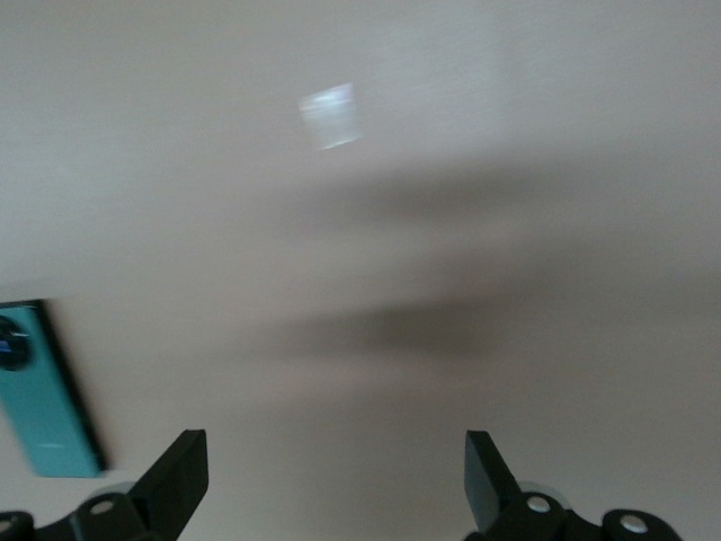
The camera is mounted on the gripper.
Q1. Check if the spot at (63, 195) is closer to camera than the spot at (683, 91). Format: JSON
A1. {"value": false}

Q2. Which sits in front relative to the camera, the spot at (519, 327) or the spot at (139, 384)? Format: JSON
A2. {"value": "spot at (519, 327)"}

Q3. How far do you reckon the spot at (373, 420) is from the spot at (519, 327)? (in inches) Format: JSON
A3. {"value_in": 5}

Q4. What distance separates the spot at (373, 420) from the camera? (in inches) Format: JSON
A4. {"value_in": 12}

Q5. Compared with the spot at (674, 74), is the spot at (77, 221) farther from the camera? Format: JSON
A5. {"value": true}

